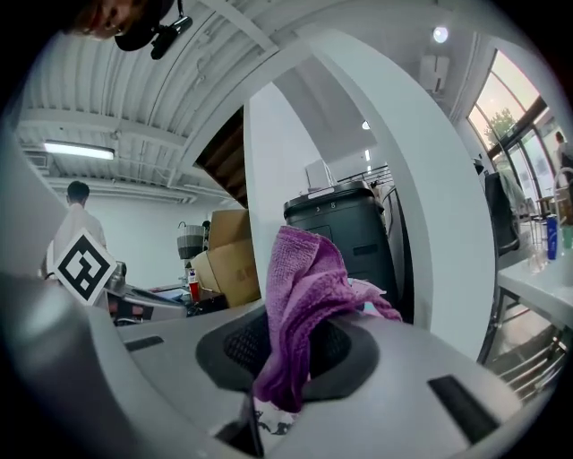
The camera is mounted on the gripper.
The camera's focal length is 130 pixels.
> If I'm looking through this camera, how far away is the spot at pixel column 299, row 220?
Roughly 2.4 feet
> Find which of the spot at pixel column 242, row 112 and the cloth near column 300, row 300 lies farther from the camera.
The spot at pixel column 242, row 112
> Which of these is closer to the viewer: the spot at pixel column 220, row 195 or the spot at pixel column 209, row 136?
The spot at pixel column 209, row 136
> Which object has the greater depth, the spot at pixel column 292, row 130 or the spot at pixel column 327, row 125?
The spot at pixel column 327, row 125
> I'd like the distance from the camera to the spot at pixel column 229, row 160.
Roughly 6.2 feet
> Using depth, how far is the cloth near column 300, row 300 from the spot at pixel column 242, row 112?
Roughly 6.7 feet
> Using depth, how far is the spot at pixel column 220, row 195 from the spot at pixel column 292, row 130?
Roughly 6.8 feet
